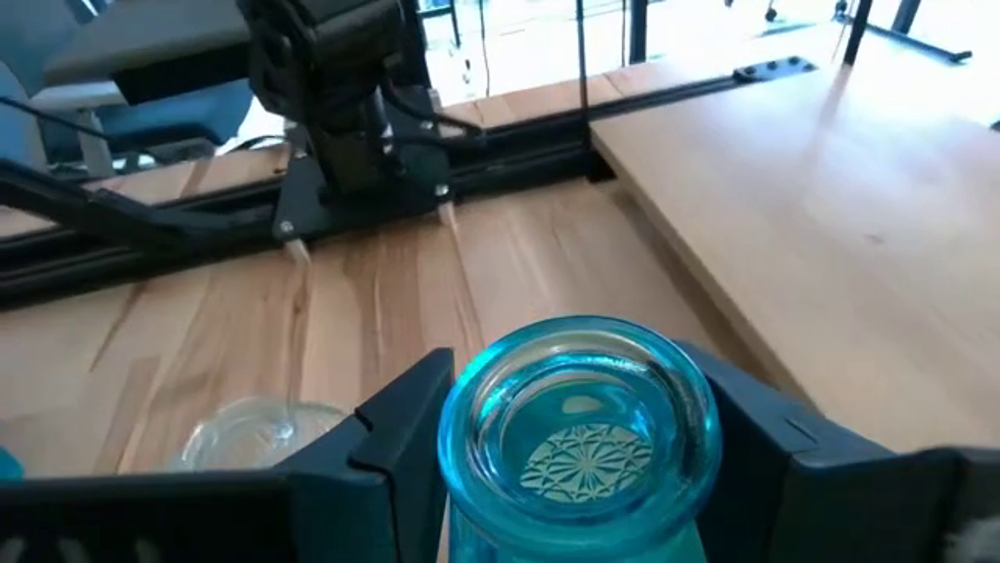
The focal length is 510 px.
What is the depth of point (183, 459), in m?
0.156
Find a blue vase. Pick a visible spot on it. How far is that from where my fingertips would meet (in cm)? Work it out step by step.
Where the fingertips would meet: pixel (559, 369), depth: about 10.9 cm
Blue vase: pixel (582, 438), depth: about 8.1 cm
Ahead = object depth - fingertip depth = 8.1 - 10.9 = -2.8 cm
Right of the fingertips: about 0.1 cm
Down from the fingertips: about 0.6 cm
Straight-line distance = sqrt(ahead^2 + right^2 + down^2) = sqrt((-2.8)^2 + 0.1^2 + 0.6^2) = 2.9 cm
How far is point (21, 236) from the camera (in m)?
0.394
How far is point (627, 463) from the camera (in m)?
0.076
